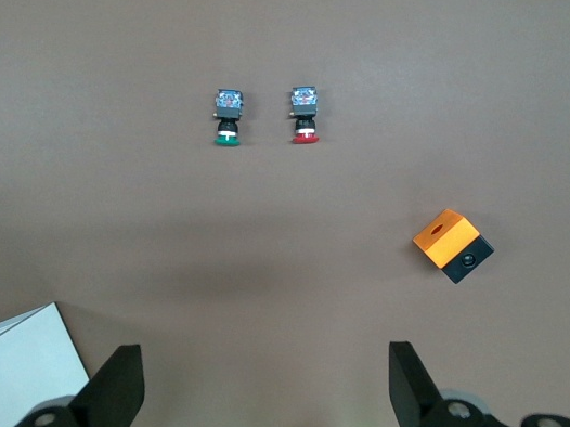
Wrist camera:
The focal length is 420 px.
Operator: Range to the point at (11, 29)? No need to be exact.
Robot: Its depth is about 0.63 meters.
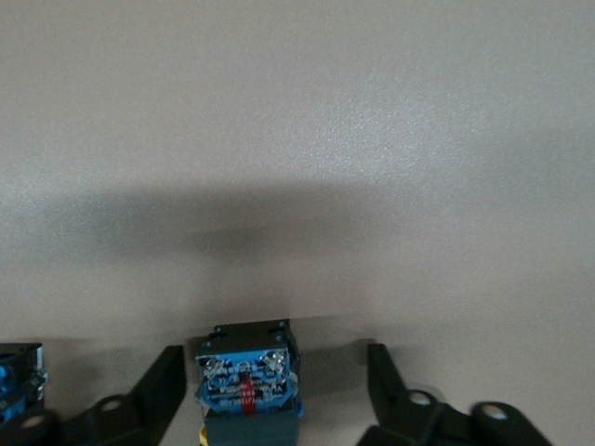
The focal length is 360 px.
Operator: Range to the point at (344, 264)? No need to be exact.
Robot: Its depth is about 0.15 meters.
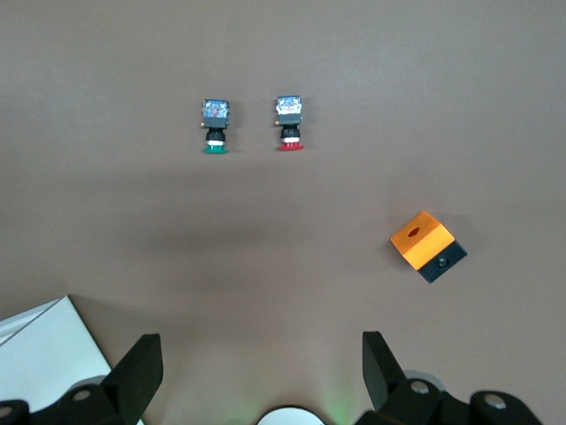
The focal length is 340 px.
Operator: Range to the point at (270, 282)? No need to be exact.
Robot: Its depth is about 0.61 meters.
